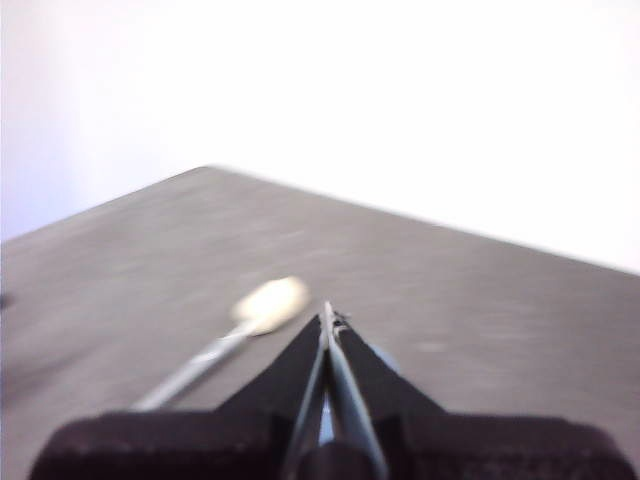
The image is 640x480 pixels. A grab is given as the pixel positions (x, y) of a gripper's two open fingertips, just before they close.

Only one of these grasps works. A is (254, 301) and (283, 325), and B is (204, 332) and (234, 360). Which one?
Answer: A

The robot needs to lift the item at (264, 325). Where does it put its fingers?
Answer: [[230, 313], [266, 339]]

